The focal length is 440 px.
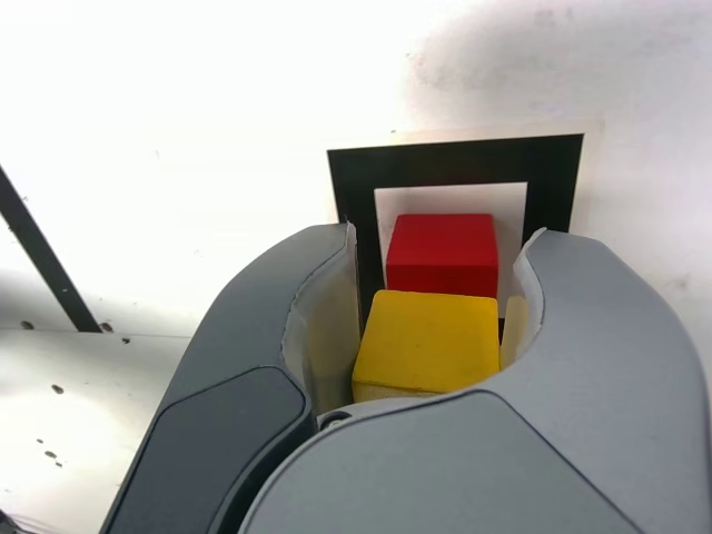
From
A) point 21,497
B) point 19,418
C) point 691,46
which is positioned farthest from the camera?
point 21,497

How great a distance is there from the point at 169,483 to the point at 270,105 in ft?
0.485

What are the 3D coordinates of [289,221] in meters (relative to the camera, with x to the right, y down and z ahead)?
(-0.029, -0.021, 0.203)

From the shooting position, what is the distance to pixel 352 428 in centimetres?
6.0

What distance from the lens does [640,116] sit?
0.150 meters

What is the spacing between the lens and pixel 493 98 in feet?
0.512

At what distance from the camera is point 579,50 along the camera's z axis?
14.3cm

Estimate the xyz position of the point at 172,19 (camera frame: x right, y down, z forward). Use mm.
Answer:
(-68, -93, 162)

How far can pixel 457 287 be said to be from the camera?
0.517ft

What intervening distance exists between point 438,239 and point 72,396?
1.039 feet

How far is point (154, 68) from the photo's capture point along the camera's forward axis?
174mm

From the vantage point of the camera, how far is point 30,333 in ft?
0.965

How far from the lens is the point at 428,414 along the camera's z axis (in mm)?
61

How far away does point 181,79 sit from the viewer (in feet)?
0.571

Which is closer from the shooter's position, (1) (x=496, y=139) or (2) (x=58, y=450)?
(1) (x=496, y=139)

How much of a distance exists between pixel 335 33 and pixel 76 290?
0.216m

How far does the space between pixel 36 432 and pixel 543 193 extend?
17.52 inches

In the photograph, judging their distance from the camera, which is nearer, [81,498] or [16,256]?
[16,256]

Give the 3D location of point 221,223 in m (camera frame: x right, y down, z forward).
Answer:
(-0.063, -0.022, 0.211)

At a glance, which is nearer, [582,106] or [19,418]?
[582,106]

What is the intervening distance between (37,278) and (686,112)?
0.331m

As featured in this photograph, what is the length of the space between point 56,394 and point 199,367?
13.21 inches

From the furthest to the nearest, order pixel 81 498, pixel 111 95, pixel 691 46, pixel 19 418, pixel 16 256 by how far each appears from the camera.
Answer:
pixel 81 498 > pixel 19 418 > pixel 16 256 > pixel 111 95 > pixel 691 46
